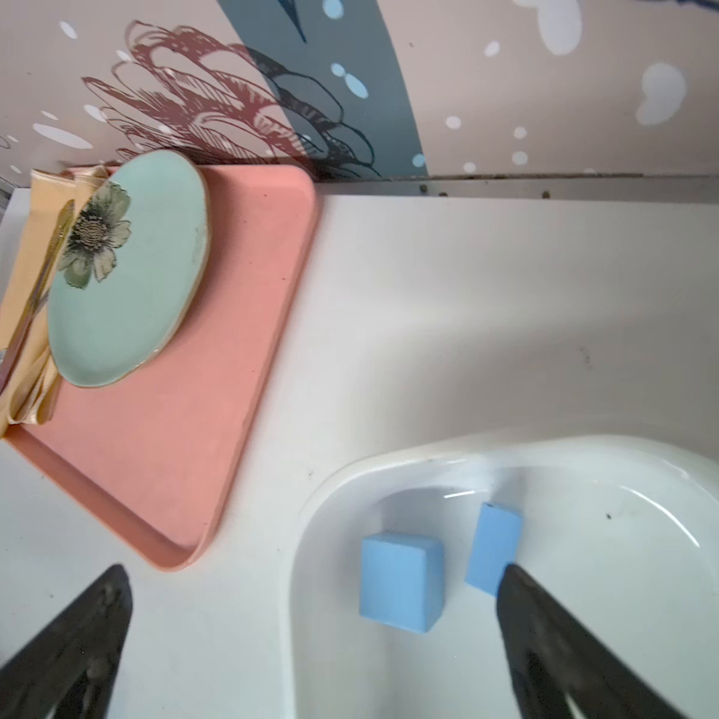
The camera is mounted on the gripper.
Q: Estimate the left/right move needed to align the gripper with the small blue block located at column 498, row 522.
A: Right 7.2 centimeters
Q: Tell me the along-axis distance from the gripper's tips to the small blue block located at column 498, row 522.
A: 5.3 centimeters
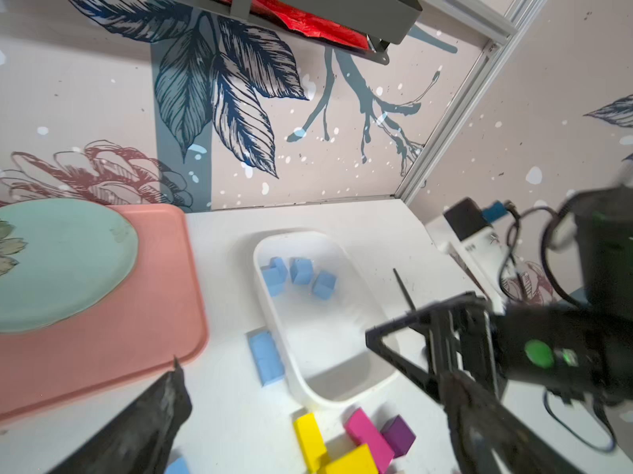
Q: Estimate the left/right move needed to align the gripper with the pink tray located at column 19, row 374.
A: Left 29.7 centimeters
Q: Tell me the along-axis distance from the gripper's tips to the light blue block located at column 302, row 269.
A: 30.9 centimeters
